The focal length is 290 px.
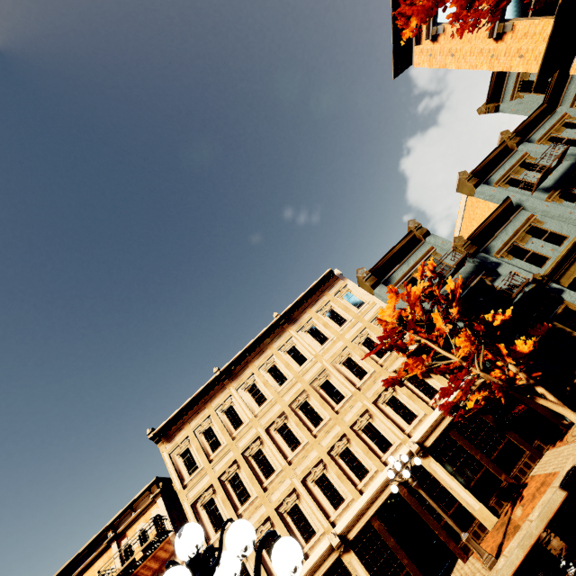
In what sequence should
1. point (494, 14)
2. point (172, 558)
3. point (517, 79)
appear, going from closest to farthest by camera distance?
1. point (494, 14)
2. point (172, 558)
3. point (517, 79)

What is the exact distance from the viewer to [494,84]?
906 inches

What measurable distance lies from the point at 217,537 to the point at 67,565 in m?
9.34

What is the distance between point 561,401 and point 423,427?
17.8 feet

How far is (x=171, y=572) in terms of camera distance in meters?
2.01

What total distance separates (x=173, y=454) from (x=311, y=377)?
9.02m

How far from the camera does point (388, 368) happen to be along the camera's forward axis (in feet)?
49.9

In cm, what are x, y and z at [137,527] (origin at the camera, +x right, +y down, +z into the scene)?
(-817, 1301, 1562)

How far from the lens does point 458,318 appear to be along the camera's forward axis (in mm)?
13234

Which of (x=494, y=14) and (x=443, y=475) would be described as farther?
(x=443, y=475)

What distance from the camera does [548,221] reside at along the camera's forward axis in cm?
1670

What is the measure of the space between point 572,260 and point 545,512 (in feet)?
42.1

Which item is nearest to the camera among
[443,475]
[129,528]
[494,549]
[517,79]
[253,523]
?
[494,549]

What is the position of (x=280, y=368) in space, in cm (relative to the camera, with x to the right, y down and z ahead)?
(-46, 482, 1723)

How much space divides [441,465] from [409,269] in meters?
10.2

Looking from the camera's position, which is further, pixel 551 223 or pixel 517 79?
pixel 517 79

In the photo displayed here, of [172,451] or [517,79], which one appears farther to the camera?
[517,79]

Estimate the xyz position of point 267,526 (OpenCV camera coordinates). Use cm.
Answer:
(-92, 1077, 1303)

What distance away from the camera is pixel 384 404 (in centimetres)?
1438

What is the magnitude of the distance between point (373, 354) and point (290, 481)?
23.9 ft

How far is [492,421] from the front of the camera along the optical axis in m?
12.6

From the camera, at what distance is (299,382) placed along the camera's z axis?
53.4ft

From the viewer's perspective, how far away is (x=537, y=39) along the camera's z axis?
11.6m
